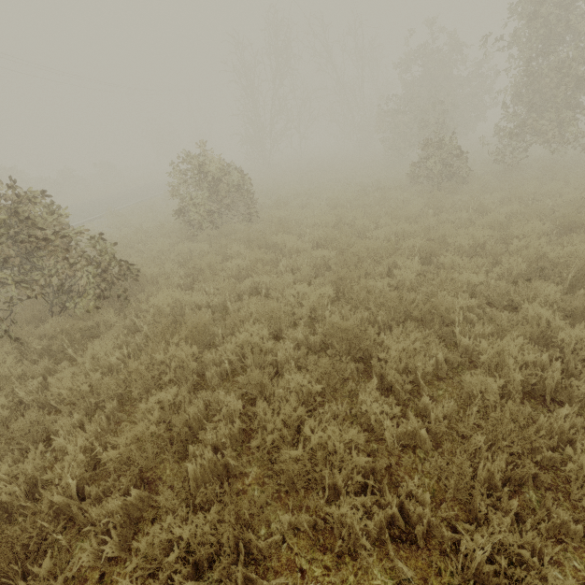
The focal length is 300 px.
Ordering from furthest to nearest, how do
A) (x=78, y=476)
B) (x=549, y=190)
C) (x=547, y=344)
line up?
(x=549, y=190)
(x=547, y=344)
(x=78, y=476)

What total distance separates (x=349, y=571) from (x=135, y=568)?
176 cm

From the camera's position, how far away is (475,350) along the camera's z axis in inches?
157

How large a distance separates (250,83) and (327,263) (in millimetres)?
25092

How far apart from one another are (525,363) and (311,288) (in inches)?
129

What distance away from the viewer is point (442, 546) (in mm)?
2350

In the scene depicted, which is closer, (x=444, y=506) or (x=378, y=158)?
(x=444, y=506)

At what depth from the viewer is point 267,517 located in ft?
8.78

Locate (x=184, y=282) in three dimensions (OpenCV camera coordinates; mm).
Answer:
(-2553, -232, 7042)

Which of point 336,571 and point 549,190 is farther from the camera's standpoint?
point 549,190

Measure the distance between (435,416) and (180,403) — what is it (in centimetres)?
300

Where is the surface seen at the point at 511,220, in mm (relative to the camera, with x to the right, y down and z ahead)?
(4944, -1636, 6794)

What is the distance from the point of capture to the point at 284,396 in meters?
3.49

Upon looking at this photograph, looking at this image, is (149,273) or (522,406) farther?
(149,273)

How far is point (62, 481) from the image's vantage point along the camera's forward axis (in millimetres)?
2767

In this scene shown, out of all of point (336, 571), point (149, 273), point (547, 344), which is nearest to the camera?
point (336, 571)

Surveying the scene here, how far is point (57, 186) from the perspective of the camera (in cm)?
2864

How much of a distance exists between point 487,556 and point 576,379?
2.39 meters

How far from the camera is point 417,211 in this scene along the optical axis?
9.53 m

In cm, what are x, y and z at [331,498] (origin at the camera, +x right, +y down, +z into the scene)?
(35, 187, 272)

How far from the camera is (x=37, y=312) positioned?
578 cm

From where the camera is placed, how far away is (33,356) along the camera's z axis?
4.92 metres

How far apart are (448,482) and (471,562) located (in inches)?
21.4
